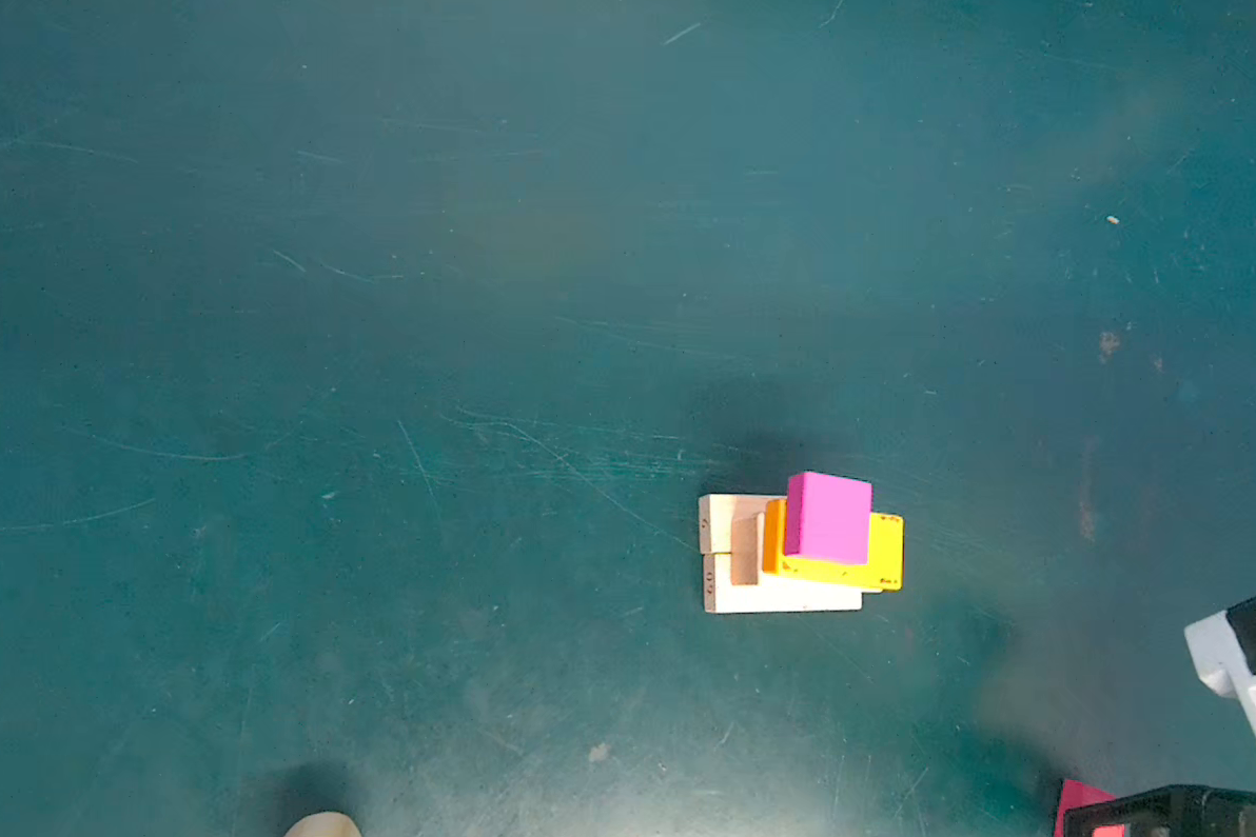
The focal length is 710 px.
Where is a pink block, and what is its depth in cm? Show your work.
Pixel: (828, 507)
Edges: (825, 561), (831, 476)
Apparent size = sqrt((831 - 825)**2 + (561 - 476)**2) = 85 px
True size ~ 3.1 cm
Distance from the camera = focal length * true size / apparent size = 710 * 3.1 / 85 = 25.9 cm
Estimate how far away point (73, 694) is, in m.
0.247
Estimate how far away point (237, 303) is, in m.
0.279
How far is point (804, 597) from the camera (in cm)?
32.4
